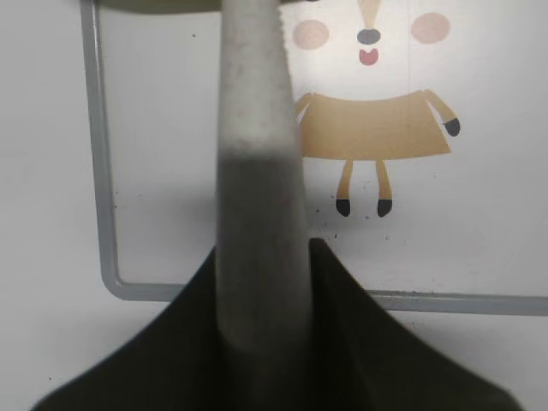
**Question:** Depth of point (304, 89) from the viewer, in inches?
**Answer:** Approx. 6 inches

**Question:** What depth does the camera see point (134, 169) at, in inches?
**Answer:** Approx. 7 inches

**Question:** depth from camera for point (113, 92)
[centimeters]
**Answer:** Approx. 17 centimeters

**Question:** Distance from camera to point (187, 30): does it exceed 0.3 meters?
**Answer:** Nope

